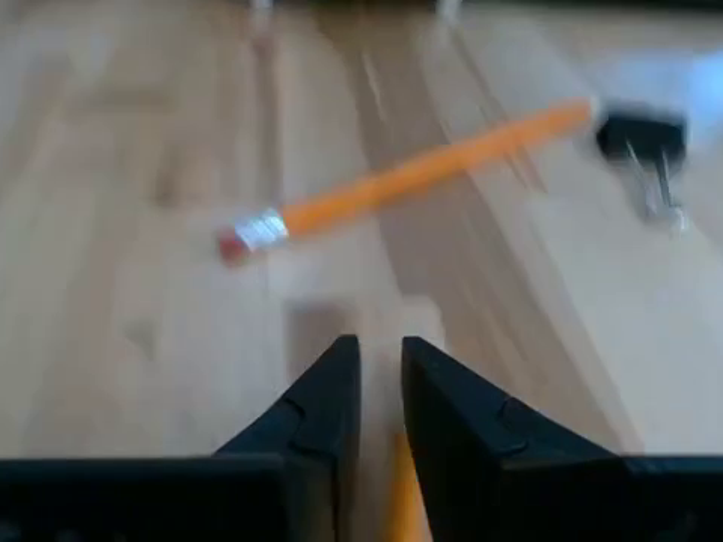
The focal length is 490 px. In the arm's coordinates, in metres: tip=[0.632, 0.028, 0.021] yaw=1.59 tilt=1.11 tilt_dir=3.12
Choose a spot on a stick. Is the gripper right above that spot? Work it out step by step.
Stick: at (401, 497)
Going straight down, the gripper lands at: (376, 399)
Offset right in the picture ≈ 0.005 m
Offset up in the picture ≈ -0.023 m
Picture right, in the arm's axes = (cos(yaw), sin(yaw)) = (cos(1.59), sin(1.59)) = (-0.019, 1.000)
Picture up, in the arm's axes = (-sin(yaw), cos(yaw)) = (-1.000, -0.019)
Move = offset right × picture right + offset up × picture up = 0.005 × (-0.019, 1.000) + (-0.023) × (-1.000, -0.019) = (0.023, 0.005) m
New position = tip + move = (0.632, 0.028) + (0.023, 0.005) = (0.655, 0.033) m
Distance to move = √(0.023² + 0.005²) = 0.024 m
Lined up (within 0.02 m)? 0.024 ≥ 0.02, so no
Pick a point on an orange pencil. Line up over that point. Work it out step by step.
Orange pencil: at (422, 173)
Going straight down, the gripper lands at: (376, 399)
Offset right in the picture ≈ 0.021 m
Offset up in the picture ≈ 0.093 m
Picture right, in the arm's axes = (cos(yaw), sin(yaw)) = (cos(1.59), sin(1.59)) = (-0.019, 1.000)
Picture up, in the arm's axes = (-sin(yaw), cos(yaw)) = (-1.000, -0.019)
Move = offset right × picture right + offset up × picture up = 0.021 × (-0.019, 1.000) + 0.093 × (-1.000, -0.019) = (-0.093, 0.019) m
New position = tip + move = (0.632, 0.028) + (-0.093, 0.019) = (0.539, 0.047) m
Distance to move = √((-0.093)² + 0.019²) = 0.095 m
Already lined up (within 0.02 m)? 0.095 ≥ 0.02, so no
